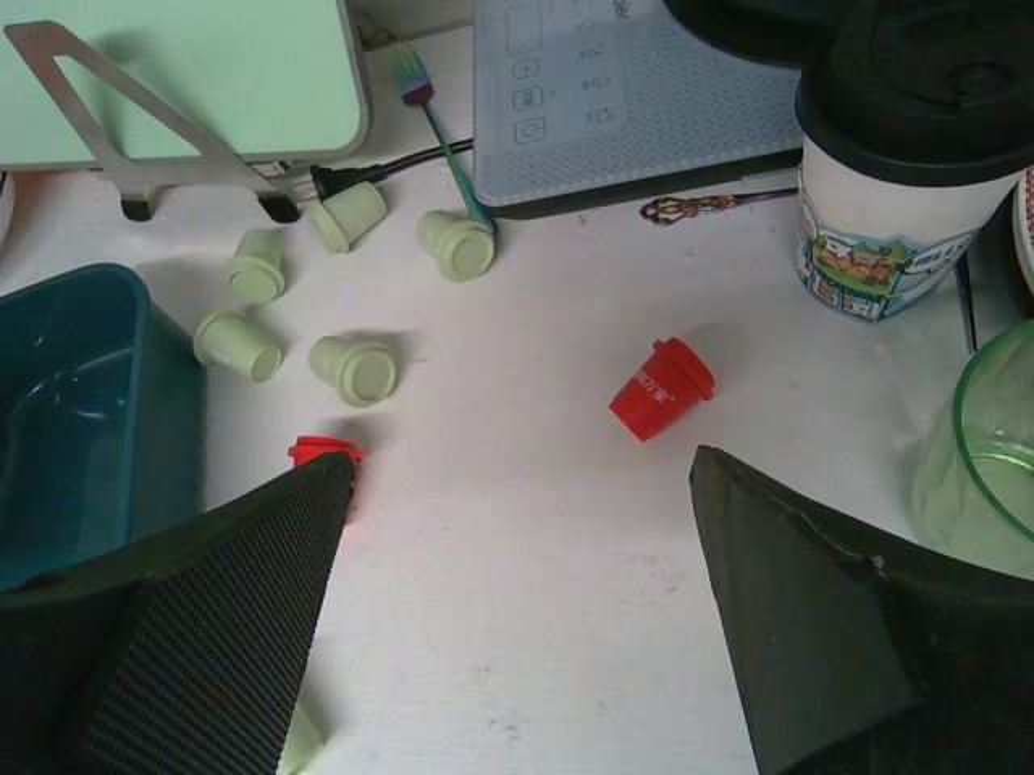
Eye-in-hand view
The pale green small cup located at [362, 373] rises 3.1 centimeters from the table.
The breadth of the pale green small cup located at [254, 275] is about 3.2 centimeters.
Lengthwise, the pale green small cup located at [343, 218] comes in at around 4.5 centimeters.
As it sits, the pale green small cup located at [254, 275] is 3.0 centimeters tall.
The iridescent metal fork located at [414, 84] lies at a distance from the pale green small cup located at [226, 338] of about 23.1 centimeters.
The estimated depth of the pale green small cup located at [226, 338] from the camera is 35.6 centimeters.
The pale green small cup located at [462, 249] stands 3.1 centimeters high.
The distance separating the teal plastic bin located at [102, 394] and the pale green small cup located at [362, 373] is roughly 18.7 centimeters.
